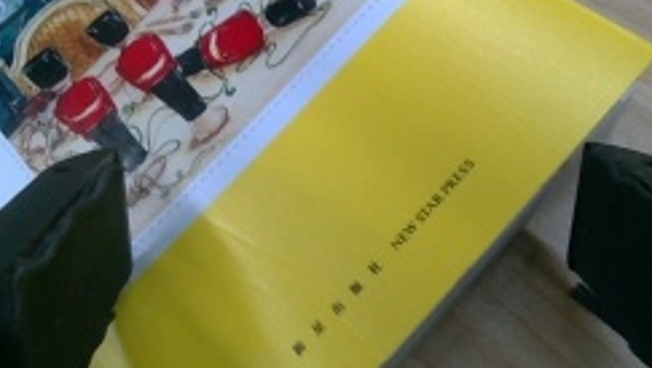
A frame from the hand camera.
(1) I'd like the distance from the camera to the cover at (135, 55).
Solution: About 11.8 cm.
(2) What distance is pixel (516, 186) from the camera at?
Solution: It's about 9.3 cm away.
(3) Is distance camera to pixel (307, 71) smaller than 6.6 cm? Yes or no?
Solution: No
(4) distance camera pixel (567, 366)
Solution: Looks like 10.5 cm.
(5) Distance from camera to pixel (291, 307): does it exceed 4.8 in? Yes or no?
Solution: No
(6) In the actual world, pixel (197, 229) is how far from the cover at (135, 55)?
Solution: About 4.2 cm.
